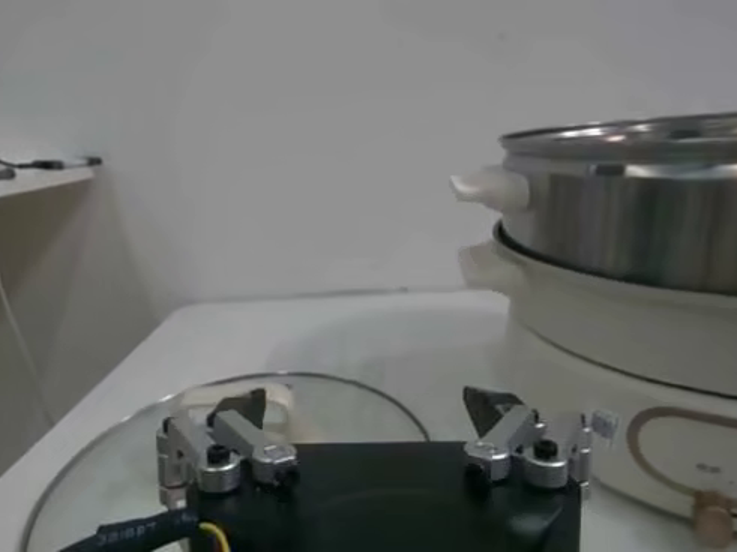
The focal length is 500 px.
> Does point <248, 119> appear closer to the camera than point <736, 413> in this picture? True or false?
false
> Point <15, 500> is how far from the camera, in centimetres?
34.6 cm
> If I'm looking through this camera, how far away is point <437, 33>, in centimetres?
62.2 cm
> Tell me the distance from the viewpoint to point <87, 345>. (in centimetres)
77.6 cm
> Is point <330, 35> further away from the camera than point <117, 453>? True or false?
true
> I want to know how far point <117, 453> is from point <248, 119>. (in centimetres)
45.0 cm
